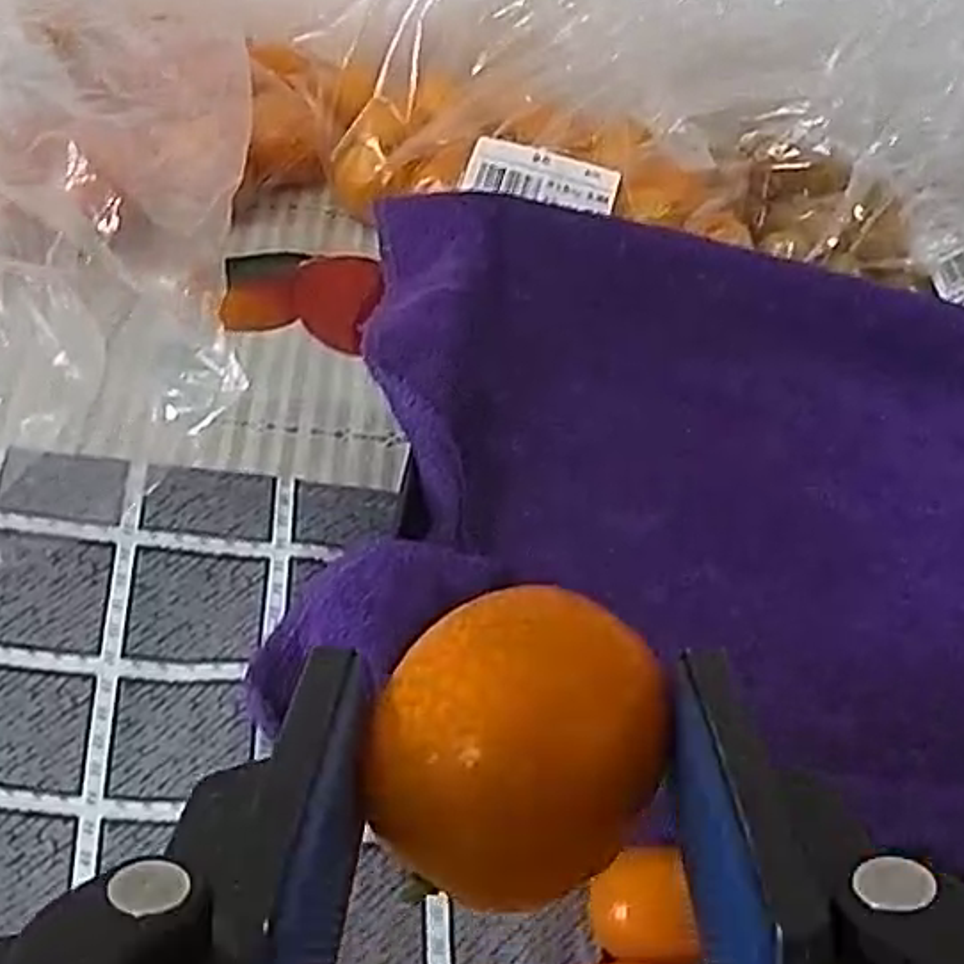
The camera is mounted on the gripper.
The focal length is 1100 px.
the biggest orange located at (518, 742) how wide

About 2.9 centimetres

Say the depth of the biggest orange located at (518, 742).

About 10.1 centimetres

